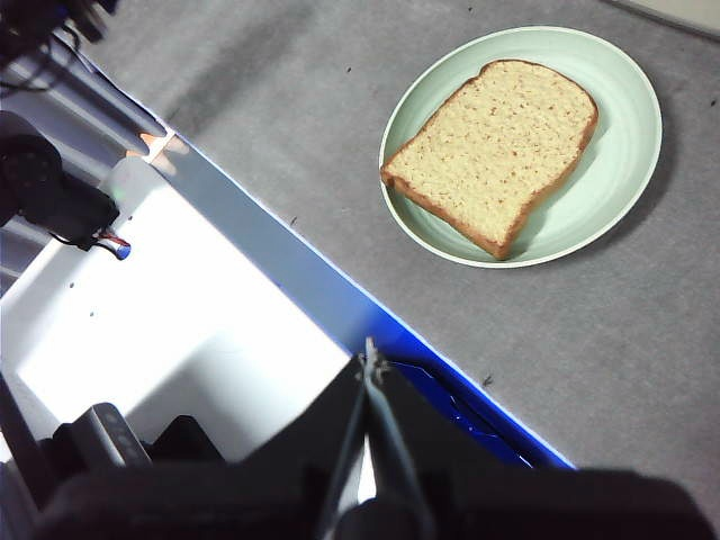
Guess how far the point at column 476, row 205 is from the lens. Roughly is fine.
36 centimeters, roughly.
Estimate the camera's range to the point at column 18, row 207. Roughly is fine.
Somewhere near 43 centimeters.
Need the closer of the point at column 171, row 41 and the point at column 539, row 78 to the camera.
Looks like the point at column 539, row 78.
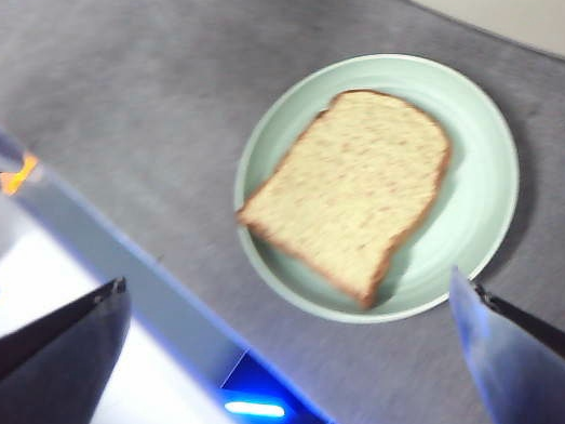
Guess how far the point at column 49, row 109 is from the lens. Roughly is fine.
53 centimeters, roughly.
Estimate the camera's range to the point at column 409, row 23. Roughly is fine.
Somewhere near 39 centimeters.
Need the closer of the point at column 250, row 412 and the point at column 290, row 69 to the camera.
Looks like the point at column 250, row 412.
